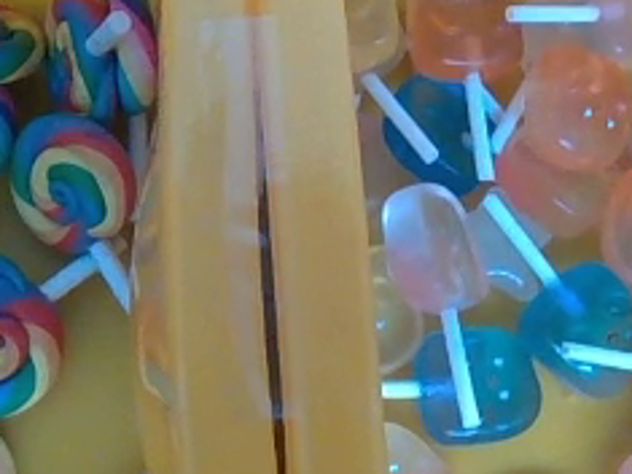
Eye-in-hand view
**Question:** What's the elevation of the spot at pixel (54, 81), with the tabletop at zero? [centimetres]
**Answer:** 0

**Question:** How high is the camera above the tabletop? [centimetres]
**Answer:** 19

